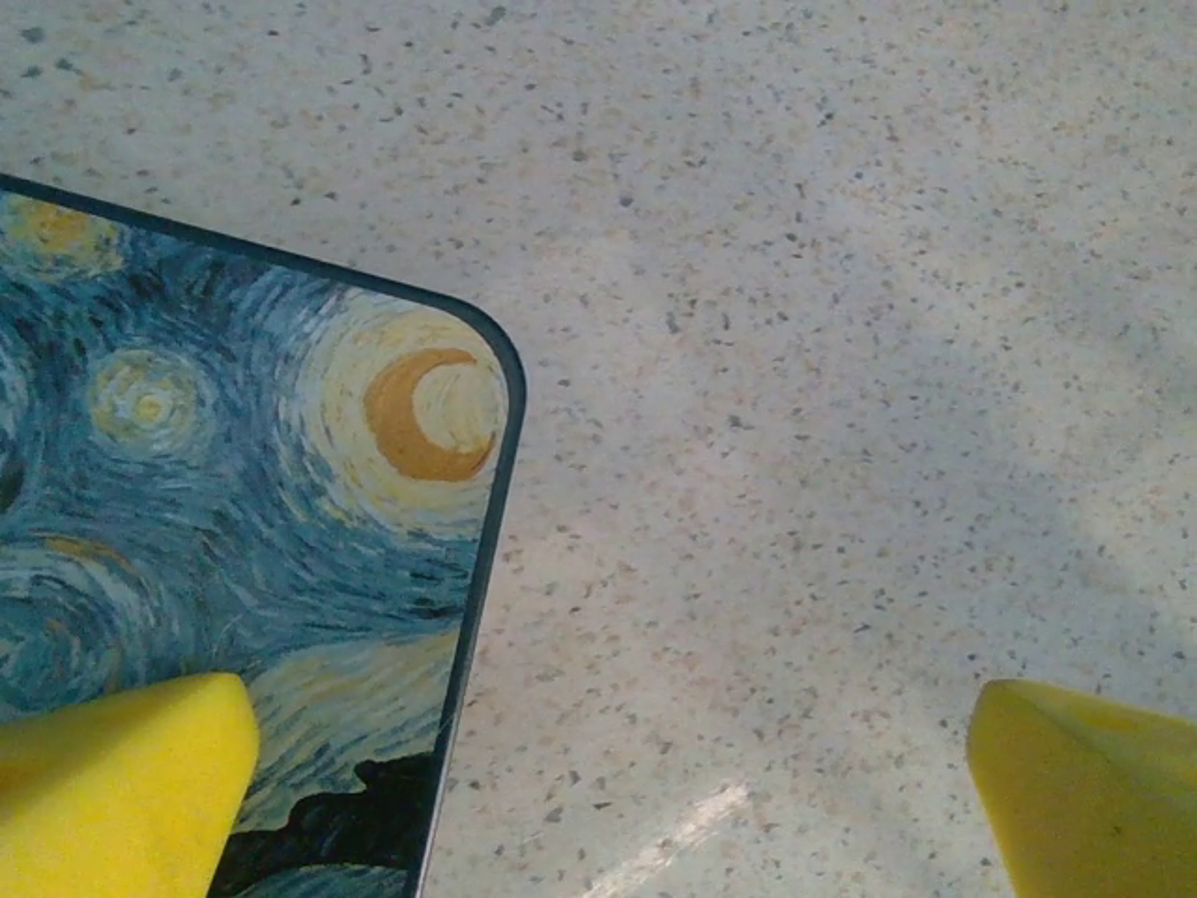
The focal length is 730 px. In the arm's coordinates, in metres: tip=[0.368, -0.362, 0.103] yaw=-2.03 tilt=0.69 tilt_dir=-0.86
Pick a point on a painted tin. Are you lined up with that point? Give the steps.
Painted tin: pixel (245, 487)
Going straight down, the gripper lands at: (500, 643)
Gap right in the image ≈ -0.047 m
Gap up in the image ≈ 0.029 m
Image right, in the arm's axes = (cos(yaw), sin(yaw)) = (cos(-2.03), sin(-2.03)) = (-0.443, -0.896)
Image up, in the arm's axes = (-sin(yaw), cos(yaw)) = (0.896, -0.443)
Move = gap right * image right + gap up * image up = -0.047 * (-0.443, -0.896) + 0.029 * (0.896, -0.443) = (0.047, 0.029) m
New position = tip + move = (0.368, -0.362) + (0.047, 0.029) = (0.415, -0.333) m
Distance to move = sqrt(0.047^2 + 0.029^2) = 0.055 m
Lined up (within 0.02 m)? 0.055 >= 0.02, so no
